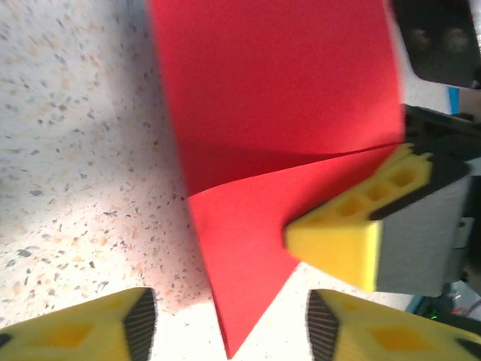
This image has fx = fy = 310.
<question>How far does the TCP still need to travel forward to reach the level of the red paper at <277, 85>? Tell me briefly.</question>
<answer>Something like 59 millimeters.</answer>
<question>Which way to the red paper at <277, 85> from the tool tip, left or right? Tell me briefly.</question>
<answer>Right, I think.</answer>
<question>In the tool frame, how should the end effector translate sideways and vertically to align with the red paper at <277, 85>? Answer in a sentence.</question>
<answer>Shift 17 millimeters to the right and 55 millimeters up.</answer>
